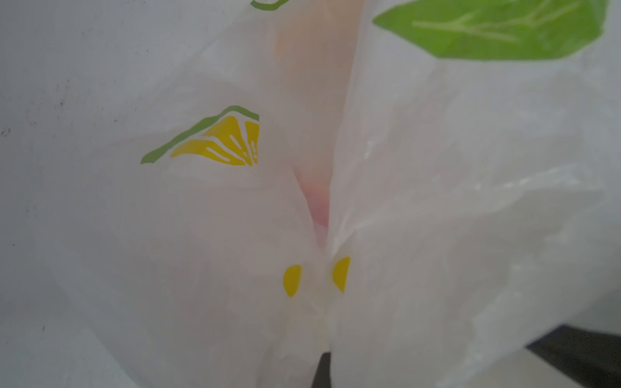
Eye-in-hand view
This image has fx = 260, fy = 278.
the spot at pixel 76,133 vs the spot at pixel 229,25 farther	the spot at pixel 229,25
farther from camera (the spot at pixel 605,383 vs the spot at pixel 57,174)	the spot at pixel 57,174
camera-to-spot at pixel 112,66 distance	188 millimetres
